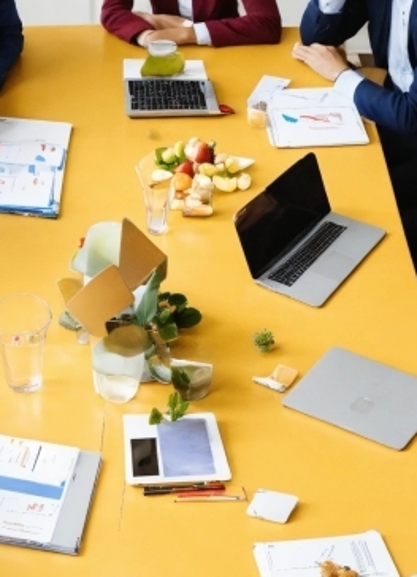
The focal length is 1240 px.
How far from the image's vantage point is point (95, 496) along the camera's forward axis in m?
2.04

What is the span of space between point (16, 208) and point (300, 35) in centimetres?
138

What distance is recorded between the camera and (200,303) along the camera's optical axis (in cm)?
257

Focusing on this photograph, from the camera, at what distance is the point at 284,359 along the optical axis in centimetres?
241

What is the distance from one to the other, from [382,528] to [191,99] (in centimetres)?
178

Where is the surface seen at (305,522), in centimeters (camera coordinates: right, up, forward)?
(16, -38, 200)

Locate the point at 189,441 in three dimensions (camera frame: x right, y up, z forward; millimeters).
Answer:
(-33, -268, 2160)

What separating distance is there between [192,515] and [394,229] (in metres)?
1.12

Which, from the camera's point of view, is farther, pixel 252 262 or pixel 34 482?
pixel 252 262

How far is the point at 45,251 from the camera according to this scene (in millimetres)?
2767

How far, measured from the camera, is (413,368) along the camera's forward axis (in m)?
2.39

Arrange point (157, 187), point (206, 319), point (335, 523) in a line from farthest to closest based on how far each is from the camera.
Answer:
1. point (157, 187)
2. point (206, 319)
3. point (335, 523)

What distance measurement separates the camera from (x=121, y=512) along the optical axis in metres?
2.01

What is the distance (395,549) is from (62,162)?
1.54 meters

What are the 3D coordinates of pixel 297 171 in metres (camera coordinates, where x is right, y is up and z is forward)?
(0.20, 0.26, 2.81)

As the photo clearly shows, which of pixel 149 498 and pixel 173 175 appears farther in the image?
pixel 173 175

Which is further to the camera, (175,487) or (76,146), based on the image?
(76,146)

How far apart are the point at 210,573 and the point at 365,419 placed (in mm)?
492

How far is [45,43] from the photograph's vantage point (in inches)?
153

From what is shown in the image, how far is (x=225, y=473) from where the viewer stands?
2.08 m

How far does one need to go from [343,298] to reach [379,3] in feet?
4.65

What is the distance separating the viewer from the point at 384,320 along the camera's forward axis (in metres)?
2.55

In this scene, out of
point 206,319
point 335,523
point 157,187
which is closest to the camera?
point 335,523
